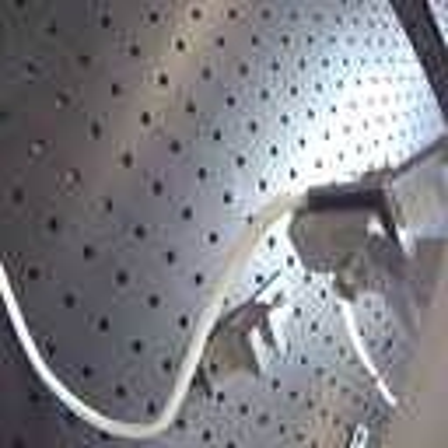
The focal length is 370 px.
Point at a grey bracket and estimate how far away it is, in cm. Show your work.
Position in the image: (243, 344)
Endpoints: (209, 383), (291, 301)
Apparent size = sqrt((291 - 209)**2 + (383 - 301)**2) = 116 px
Real size ~ 8.6 cm
Distance from the camera = focal length * real size / apparent size = 370 * 8.6 / 116 = 27.4 cm
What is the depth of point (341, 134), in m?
0.35
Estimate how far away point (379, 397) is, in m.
0.39
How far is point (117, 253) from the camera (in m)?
0.22
